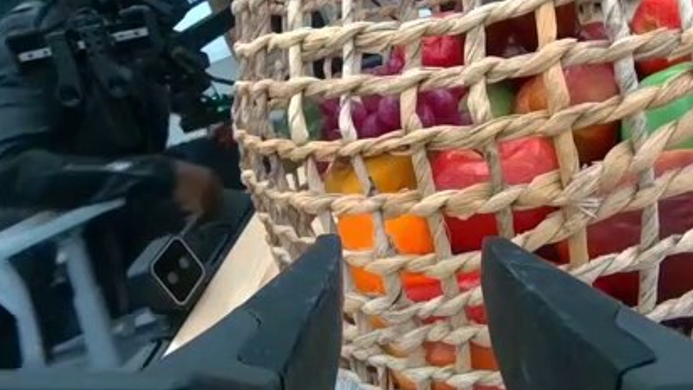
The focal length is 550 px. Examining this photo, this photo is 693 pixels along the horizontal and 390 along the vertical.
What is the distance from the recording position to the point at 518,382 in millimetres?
87

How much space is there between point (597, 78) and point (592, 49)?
1.4 centimetres

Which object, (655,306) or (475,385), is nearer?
(655,306)

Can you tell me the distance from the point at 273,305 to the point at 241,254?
1.426ft

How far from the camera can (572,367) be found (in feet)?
0.225

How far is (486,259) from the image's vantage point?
10.1cm

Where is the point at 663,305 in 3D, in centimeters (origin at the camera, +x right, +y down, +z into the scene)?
(11.1, 3.9, 18.7)

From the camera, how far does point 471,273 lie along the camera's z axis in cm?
18.8

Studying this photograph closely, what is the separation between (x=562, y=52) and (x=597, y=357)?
10.4 cm

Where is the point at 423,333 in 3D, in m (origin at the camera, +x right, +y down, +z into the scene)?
(0.029, 0.053, 0.210)

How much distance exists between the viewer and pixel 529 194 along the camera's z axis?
158mm

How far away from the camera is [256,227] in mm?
531

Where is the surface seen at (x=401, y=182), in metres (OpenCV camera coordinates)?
(0.019, -0.005, 0.189)

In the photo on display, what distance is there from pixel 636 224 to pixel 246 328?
15.1 cm

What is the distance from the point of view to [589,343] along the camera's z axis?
64 millimetres

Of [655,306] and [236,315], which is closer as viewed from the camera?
[236,315]

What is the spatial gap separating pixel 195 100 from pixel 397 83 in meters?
0.757

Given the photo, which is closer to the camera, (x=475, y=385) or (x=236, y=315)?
(x=236, y=315)

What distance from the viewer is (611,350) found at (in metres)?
0.062

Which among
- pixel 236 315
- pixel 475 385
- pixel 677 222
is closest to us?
pixel 236 315

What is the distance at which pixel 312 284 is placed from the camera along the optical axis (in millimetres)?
82

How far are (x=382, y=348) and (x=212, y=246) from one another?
333mm

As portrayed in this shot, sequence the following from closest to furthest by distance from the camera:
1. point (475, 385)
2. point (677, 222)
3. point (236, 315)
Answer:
point (236, 315) → point (677, 222) → point (475, 385)
